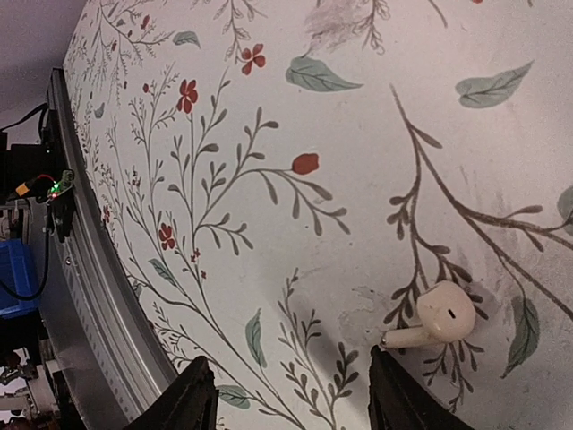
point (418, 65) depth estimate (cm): 8
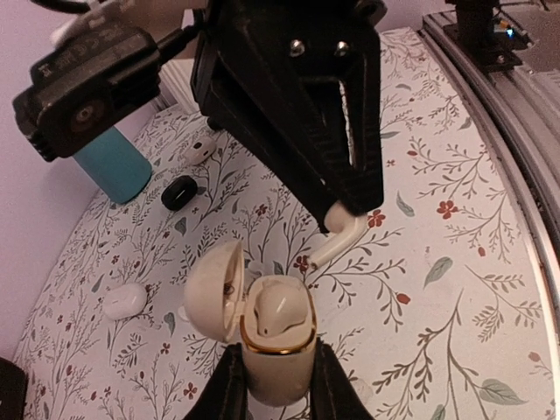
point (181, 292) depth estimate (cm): 29
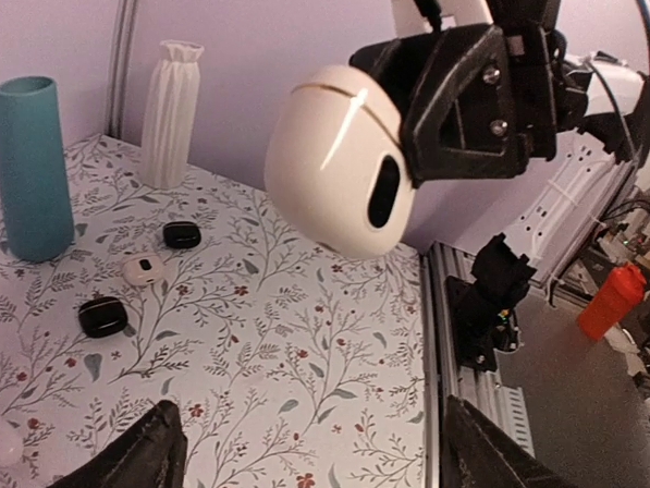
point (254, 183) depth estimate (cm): 73
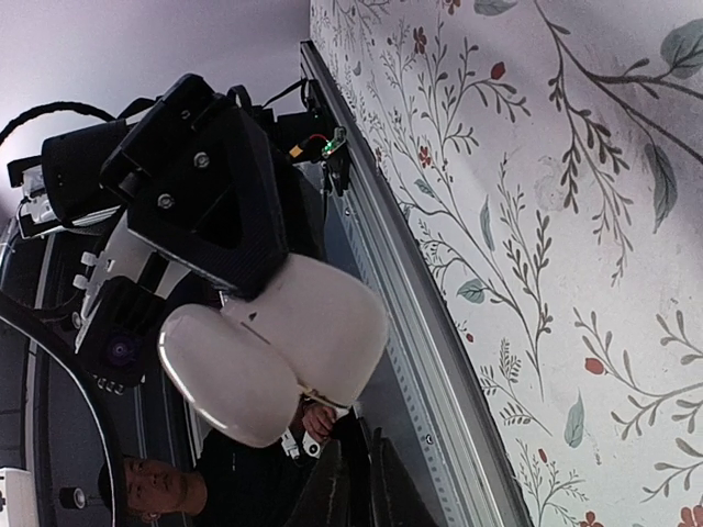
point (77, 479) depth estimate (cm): 195
